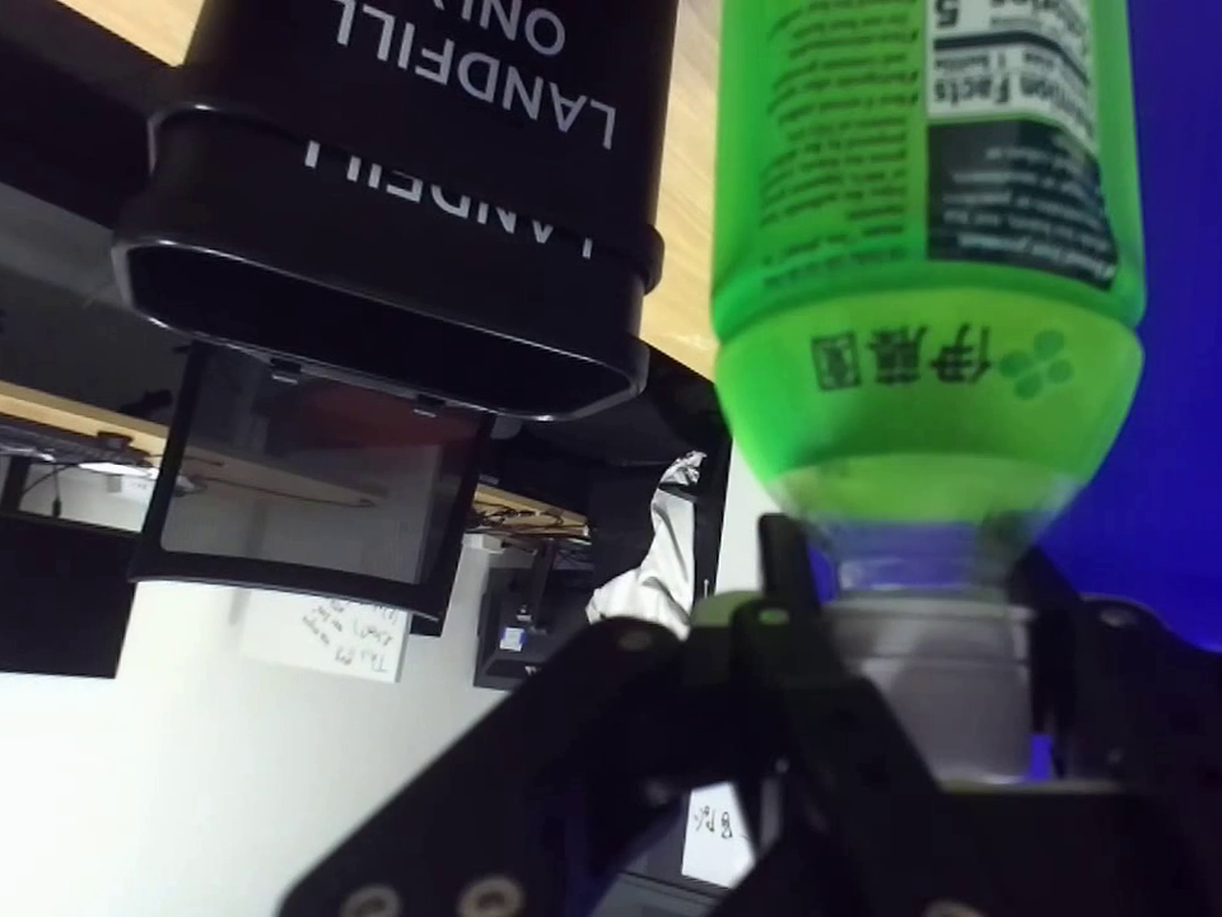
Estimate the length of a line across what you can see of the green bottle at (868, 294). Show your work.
Physical size ~ 6.7 cm
Opposite edges: (713, 294), (1144, 294)
Apparent size = 1144 - 713 = 431 px
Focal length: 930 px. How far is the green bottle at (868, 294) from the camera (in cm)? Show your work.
Depth = focal length * physical size / apparent size = 930 * 6.7 / 431 = 14.5 cm
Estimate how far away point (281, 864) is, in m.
2.969
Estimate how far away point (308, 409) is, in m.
1.703
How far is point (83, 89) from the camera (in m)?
2.140
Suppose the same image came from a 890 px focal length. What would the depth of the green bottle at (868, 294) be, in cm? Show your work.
Depth = focal length * physical size / apparent size = 890 * 6.7 / 431 = 13.8 cm
